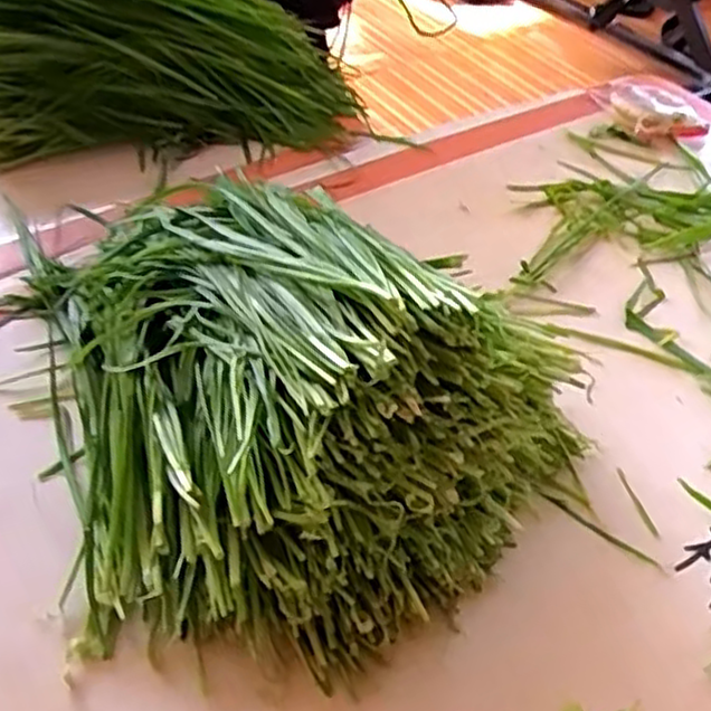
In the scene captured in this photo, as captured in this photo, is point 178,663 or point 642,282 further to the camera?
point 642,282

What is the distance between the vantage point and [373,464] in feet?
1.190

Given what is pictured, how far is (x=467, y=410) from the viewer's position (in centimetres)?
37.1

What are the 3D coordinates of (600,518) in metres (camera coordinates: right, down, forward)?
(0.138, 0.091, 0.437)

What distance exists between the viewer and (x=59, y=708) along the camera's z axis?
37.0 cm

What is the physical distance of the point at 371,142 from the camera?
709 mm

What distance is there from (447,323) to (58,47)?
1.545ft

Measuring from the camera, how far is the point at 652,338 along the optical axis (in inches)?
21.25

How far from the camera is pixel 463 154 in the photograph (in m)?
0.710

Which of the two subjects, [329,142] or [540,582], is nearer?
[540,582]

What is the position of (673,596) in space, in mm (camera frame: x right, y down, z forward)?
(167, 127, 402)

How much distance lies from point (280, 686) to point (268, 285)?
0.624 ft

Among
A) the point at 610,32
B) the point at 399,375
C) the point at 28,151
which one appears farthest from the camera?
the point at 610,32

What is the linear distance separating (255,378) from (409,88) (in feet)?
6.823

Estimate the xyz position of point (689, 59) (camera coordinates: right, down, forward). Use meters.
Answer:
(1.017, -0.900, 2.425)

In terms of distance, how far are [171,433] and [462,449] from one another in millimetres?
137

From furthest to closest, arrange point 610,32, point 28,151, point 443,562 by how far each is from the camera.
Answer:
1. point 610,32
2. point 28,151
3. point 443,562

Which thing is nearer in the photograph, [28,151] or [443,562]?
[443,562]

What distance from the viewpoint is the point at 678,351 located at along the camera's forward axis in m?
0.530

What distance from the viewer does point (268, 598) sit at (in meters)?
0.377

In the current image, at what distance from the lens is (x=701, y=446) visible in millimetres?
470

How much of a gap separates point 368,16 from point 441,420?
78.31 inches

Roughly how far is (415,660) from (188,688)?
0.107 meters
